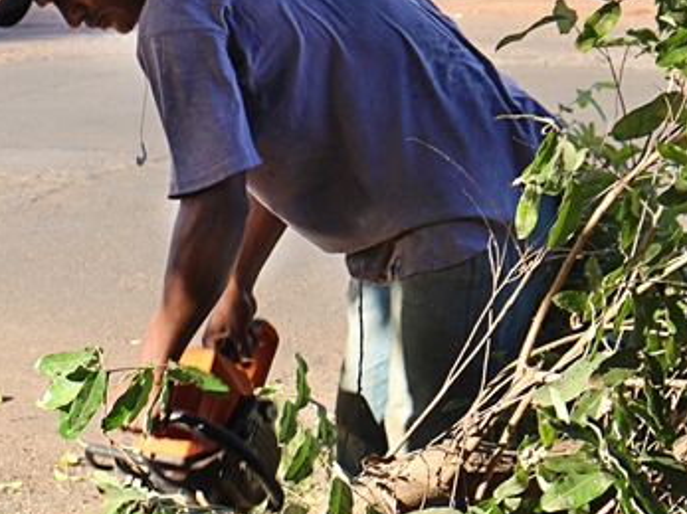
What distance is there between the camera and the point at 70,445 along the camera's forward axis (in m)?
5.61

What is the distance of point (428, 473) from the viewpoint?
2.71m

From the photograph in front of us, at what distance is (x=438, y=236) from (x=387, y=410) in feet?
1.50

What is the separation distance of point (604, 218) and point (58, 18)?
42.4 feet

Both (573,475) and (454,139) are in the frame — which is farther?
(454,139)

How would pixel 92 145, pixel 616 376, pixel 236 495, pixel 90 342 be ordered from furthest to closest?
pixel 92 145 > pixel 90 342 > pixel 236 495 > pixel 616 376

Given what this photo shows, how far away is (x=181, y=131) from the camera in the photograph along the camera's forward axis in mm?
3143

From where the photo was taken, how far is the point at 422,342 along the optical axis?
11.5 ft

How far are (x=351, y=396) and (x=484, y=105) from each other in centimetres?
74

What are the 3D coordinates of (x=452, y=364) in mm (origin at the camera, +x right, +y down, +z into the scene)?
(229, 228, 3541)

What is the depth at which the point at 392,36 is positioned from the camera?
3.42 m

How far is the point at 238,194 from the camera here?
3.14 m

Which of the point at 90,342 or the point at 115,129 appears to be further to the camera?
the point at 115,129

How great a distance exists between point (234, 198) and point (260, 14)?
386 mm

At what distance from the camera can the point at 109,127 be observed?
10.3m

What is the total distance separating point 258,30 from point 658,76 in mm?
6800

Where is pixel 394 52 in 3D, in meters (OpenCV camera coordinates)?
(0.10, -0.41, 3.41)

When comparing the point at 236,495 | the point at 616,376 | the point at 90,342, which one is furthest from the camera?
the point at 90,342

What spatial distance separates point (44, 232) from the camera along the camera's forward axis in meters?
8.09

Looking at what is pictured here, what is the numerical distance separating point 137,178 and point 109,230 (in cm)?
105

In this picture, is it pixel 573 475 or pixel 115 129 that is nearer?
pixel 573 475

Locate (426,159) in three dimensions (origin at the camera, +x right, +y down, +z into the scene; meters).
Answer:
(0.17, -0.20, 3.40)

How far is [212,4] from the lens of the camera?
3.21 meters
